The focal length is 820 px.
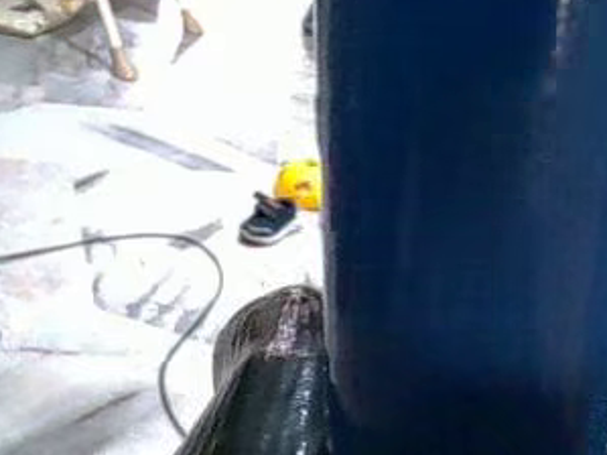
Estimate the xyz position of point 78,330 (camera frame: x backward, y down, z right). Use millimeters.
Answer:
(-1328, 163, -354)

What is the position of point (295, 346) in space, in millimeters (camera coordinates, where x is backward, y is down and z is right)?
(-72, 10, -1)

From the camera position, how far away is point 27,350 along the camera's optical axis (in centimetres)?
126.8

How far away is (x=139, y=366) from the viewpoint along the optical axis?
1276 mm

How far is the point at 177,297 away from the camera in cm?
144.6

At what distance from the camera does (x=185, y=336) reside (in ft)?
4.45

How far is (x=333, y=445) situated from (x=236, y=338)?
2.8cm

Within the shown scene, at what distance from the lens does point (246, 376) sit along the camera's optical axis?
0.07 meters

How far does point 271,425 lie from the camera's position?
0.06m

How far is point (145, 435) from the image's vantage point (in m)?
1.16

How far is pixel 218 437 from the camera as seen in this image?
2.51 inches

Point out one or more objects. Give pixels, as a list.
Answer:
- blue handle (494, 214)

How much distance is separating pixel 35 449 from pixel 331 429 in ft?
3.74
